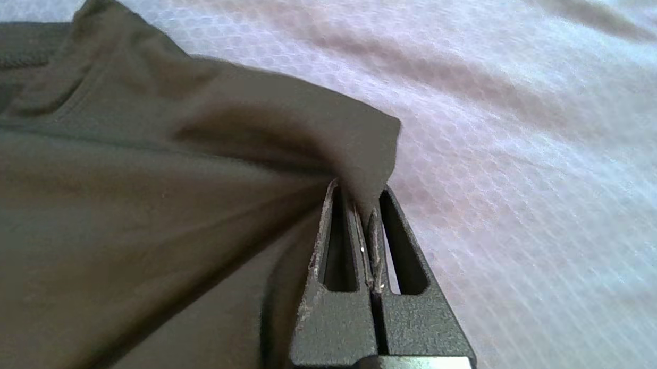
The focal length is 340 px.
Depth to the spot at pixel <135, 122>, please. In cm, please. Number only.
Answer: 14.5
I want to know how far the spot at pixel <272, 165> is from the camera. In cm, please. Number only.
Answer: 14.2
Give the 3D distance separating the spot at pixel <378, 104> and the spot at pixel <340, 85>. In cm, please. Number only.
Answer: 2.1
Tell me the distance from the viewpoint to the spot at pixel <526, 34>. In cm, please. Number only.
Answer: 17.2
If you stretched a string from the spot at pixel <272, 165> straight to the spot at pixel <302, 11>, how long would it be (cm)? Number only.
Answer: 8.4
From where this photo was taken, how far away is the spot at pixel <378, 104> (cm)? Number only.
Answer: 16.6
